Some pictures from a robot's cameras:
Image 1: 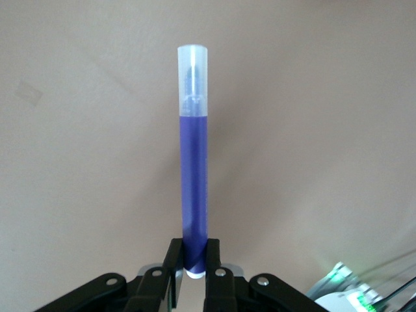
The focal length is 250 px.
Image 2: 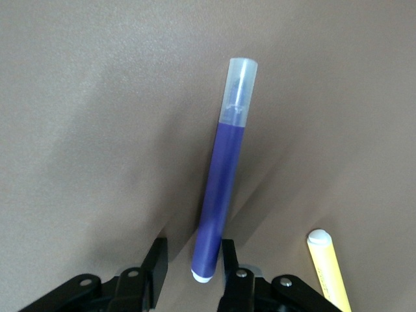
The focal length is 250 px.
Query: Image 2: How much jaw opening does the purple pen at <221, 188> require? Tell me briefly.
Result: Best guess: 0.6 inches.
